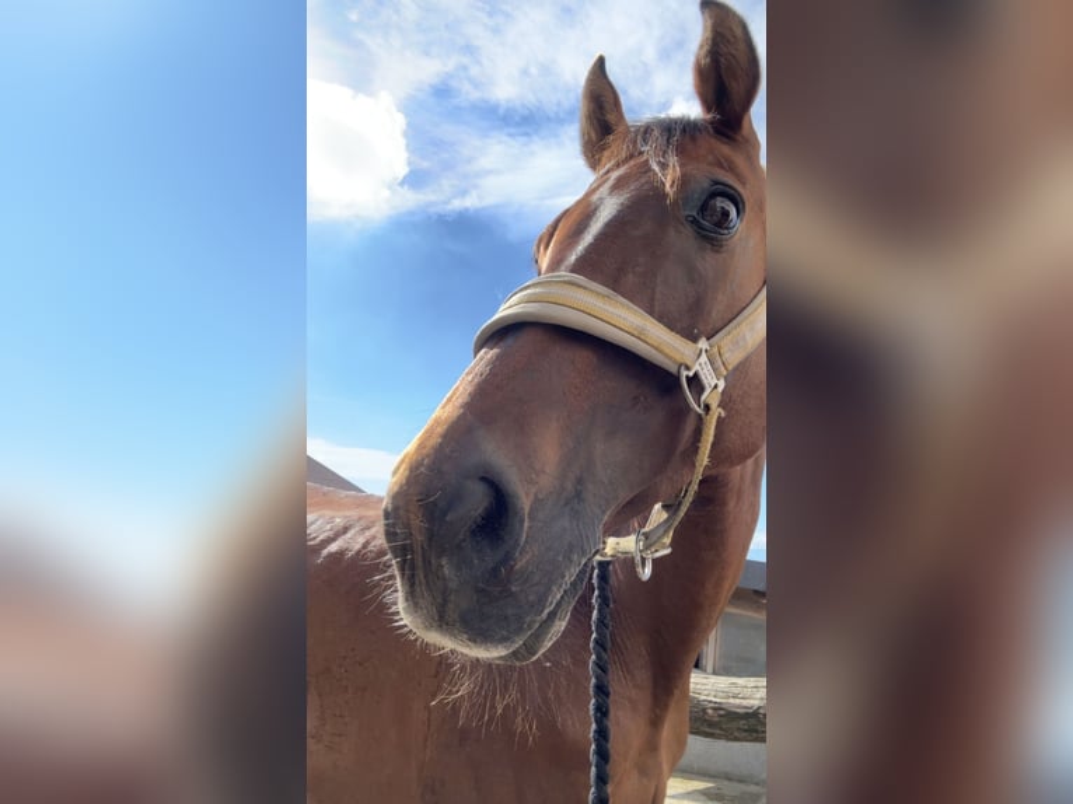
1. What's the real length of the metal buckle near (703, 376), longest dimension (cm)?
6.5cm.
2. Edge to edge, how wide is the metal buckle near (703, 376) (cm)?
4.1cm.
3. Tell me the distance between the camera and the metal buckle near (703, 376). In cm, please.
80.8cm.
